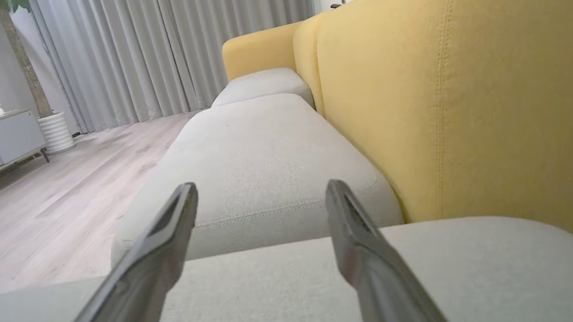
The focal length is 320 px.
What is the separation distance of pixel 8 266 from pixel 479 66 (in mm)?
1612

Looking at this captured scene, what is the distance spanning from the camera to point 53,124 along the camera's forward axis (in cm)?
275.5

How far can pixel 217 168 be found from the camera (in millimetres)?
723

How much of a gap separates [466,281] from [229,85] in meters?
2.131

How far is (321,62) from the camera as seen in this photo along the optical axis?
4.607ft

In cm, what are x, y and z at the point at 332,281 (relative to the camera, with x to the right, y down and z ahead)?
(4.7, 12.4, 33.0)

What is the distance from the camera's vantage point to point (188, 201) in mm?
95

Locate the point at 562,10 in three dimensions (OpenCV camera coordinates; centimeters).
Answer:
(34.4, -18.8, 41.6)

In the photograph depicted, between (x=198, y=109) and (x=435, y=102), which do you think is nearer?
(x=435, y=102)

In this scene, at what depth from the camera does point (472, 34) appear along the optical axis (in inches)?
17.05

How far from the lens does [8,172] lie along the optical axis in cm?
253.7

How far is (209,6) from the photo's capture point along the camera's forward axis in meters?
3.200

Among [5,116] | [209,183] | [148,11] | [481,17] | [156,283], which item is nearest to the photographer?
[156,283]

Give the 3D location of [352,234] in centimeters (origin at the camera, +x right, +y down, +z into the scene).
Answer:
(1.7, 1.9, 8.3)

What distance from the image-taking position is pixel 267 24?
3.299 m

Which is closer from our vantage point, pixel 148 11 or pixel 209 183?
pixel 209 183

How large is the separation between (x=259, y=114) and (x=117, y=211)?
855 millimetres

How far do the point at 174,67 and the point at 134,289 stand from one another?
366.2 centimetres

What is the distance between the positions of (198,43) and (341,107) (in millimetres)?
2710

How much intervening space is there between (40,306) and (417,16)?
0.642 m

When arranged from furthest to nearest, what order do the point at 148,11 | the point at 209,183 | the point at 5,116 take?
1. the point at 148,11
2. the point at 5,116
3. the point at 209,183

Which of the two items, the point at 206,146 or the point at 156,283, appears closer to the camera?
the point at 156,283

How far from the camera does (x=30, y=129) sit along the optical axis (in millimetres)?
2400
